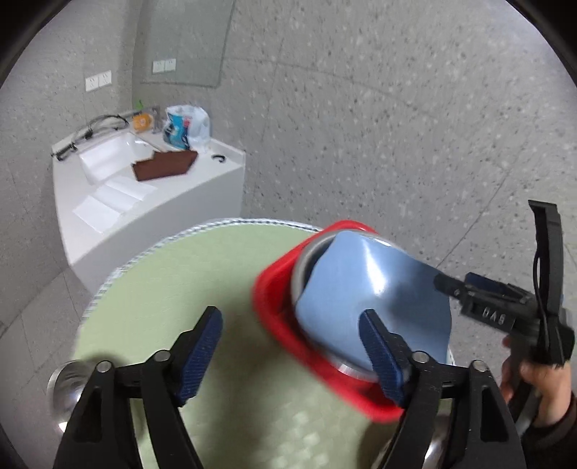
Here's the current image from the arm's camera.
Relative to the camera, the green cloth at <202, 274> sits at a depth of 310 mm.
In camera coordinates, the spot at pixel <112, 263> has a depth of 409 mm.
Relative to the camera, the brown cloth at <164, 168> sits at a depth of 576 mm.
Relative to the camera, the metal bowl at <301, 267> sits at a depth of 218 mm.
Between the spot at pixel <377, 101> and the spot at pixel <126, 163>, the one closer to the camera is the spot at pixel <377, 101>.
The depth of the spot at pixel <139, 134> is 797 mm.
